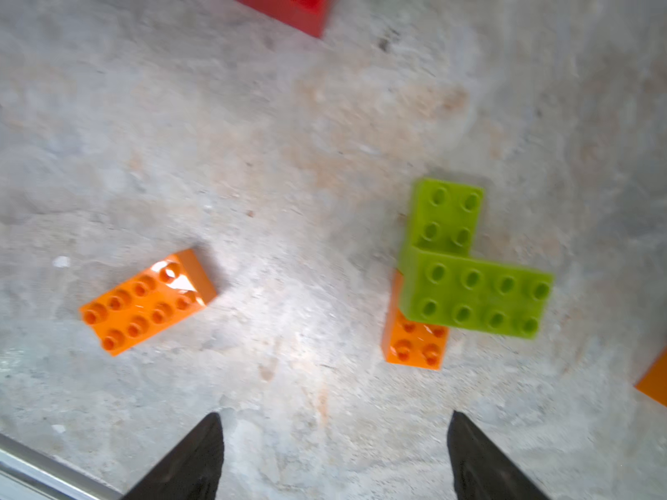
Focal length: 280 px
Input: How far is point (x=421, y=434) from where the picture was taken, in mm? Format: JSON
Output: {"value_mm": 188}
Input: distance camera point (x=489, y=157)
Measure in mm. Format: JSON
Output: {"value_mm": 161}
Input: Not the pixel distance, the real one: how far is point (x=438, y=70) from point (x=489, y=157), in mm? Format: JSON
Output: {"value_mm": 53}
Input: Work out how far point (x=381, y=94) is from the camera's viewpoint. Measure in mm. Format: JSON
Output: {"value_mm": 157}
